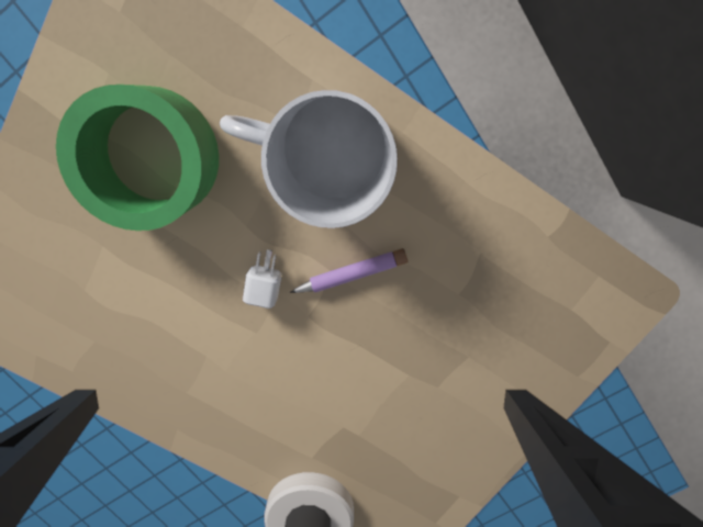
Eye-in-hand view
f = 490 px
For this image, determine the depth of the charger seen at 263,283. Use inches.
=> 15.7
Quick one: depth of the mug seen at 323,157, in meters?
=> 0.389
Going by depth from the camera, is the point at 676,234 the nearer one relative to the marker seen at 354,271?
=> no
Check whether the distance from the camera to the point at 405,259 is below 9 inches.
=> no
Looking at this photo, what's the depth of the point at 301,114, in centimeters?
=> 37.8
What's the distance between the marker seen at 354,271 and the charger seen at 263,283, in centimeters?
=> 7.6
